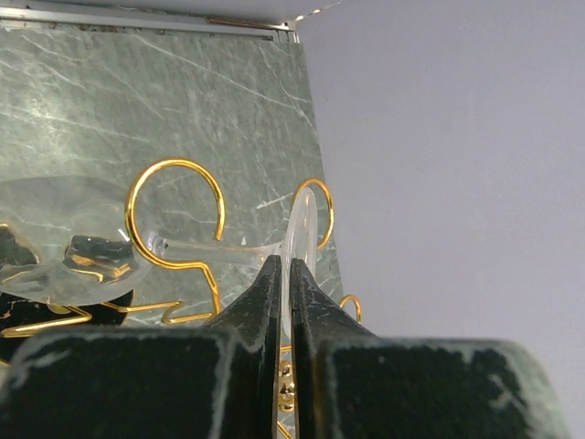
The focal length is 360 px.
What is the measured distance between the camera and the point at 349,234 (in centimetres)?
80.7

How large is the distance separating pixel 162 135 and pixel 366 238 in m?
0.479

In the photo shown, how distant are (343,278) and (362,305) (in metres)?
0.077

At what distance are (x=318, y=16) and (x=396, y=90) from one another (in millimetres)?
211

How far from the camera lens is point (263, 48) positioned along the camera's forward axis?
627 mm

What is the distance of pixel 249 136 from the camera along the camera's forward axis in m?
0.610

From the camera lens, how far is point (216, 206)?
55.8cm

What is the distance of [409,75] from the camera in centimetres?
61.5

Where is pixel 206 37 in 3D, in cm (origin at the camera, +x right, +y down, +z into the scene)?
(-12.8, -27.4, 53.0)

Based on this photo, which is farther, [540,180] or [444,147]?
[444,147]

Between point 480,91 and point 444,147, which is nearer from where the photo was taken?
point 480,91

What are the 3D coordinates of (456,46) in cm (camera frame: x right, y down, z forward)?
(25.9, -27.5, 55.6)

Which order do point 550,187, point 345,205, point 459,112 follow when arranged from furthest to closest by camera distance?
1. point 345,205
2. point 459,112
3. point 550,187

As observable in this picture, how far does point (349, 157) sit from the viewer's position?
2.437 feet

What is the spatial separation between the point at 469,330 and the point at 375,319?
0.210 m

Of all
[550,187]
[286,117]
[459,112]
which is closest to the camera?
[550,187]

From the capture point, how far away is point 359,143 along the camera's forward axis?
71.7cm

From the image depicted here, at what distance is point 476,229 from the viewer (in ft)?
2.071

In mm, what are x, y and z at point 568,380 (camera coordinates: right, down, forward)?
(480, 276, 615)

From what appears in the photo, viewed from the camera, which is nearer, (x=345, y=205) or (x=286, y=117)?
(x=286, y=117)

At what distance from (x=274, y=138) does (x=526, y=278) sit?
0.501 m

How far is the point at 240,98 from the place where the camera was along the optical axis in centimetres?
58.9

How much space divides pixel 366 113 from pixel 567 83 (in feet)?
1.017
